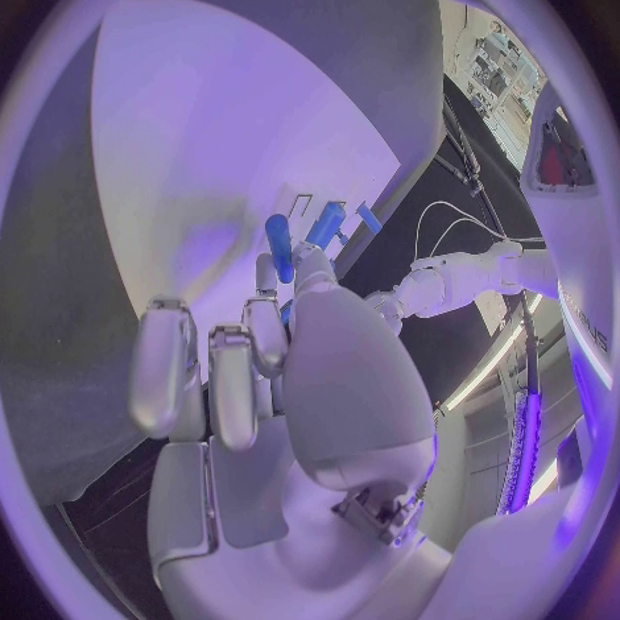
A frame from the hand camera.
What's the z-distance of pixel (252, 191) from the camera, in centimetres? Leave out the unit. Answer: 9.6
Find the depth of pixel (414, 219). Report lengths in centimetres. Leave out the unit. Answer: 58.7
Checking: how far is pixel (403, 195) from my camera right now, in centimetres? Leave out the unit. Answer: 51.4
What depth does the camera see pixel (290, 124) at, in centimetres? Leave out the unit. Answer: 7.8
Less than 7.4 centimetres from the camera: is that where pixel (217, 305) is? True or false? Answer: false
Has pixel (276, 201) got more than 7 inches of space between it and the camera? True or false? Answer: false
